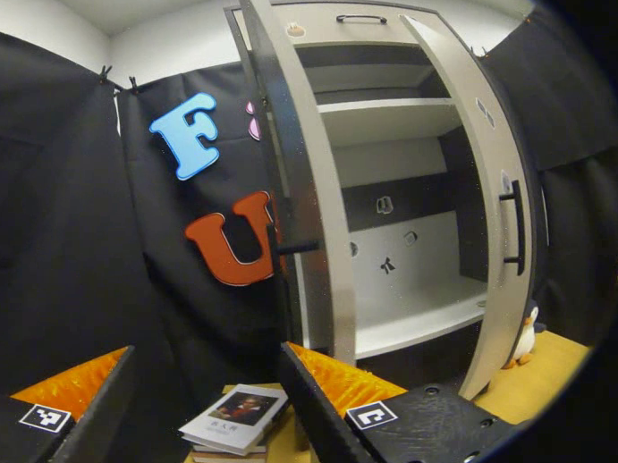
<question>Estimate depth: the spot at pixel (222, 167).</question>
<answer>roughly 953 mm</answer>
<question>Verify: the spot at pixel (183, 428) has smaller depth from the camera than the spot at pixel (219, 282).</question>
<answer>yes</answer>
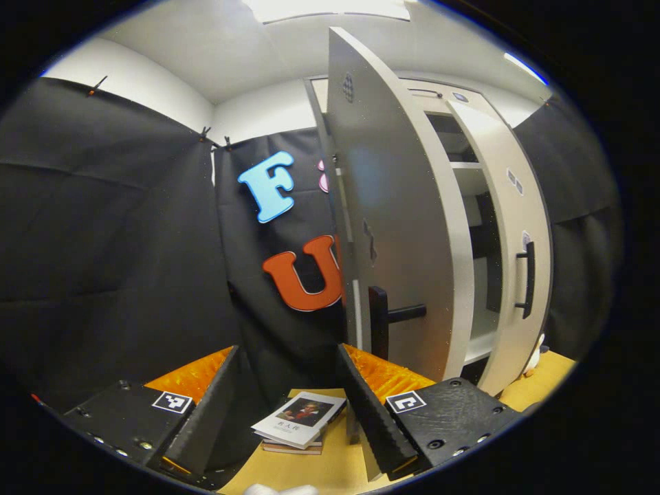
<question>Estimate depth: the spot at pixel (154, 130).</question>
<answer>roughly 463 mm</answer>
<question>Verify: the spot at pixel (141, 224) has smaller depth from the camera than the spot at pixel (300, 401).</question>
<answer>yes</answer>
